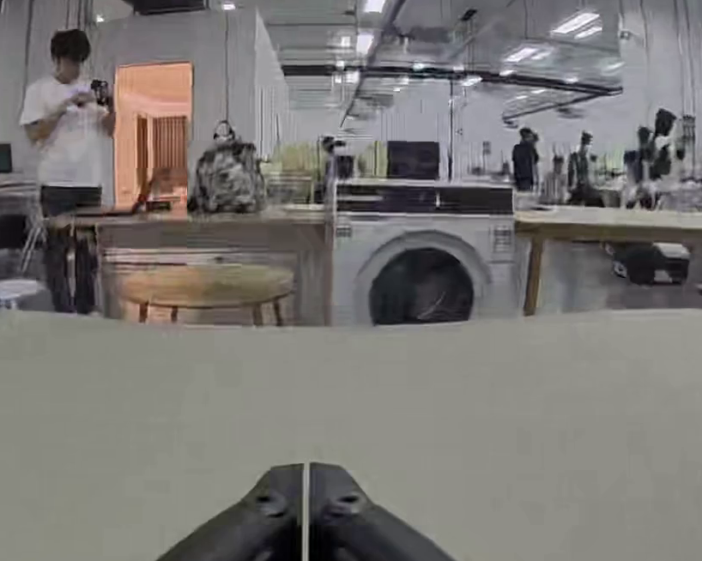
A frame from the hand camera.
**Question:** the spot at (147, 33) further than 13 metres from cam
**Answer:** No.

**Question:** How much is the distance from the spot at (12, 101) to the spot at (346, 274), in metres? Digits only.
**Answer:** 5.87

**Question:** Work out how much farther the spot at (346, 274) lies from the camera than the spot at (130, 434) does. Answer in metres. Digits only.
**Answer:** 0.99

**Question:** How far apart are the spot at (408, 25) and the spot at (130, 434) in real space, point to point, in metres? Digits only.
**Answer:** 8.90

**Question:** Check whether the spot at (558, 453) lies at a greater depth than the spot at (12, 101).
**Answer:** No.

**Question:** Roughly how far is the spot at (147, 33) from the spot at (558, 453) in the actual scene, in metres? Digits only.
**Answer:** 6.90

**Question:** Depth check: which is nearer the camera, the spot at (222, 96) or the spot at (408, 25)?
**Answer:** spot at (222, 96)

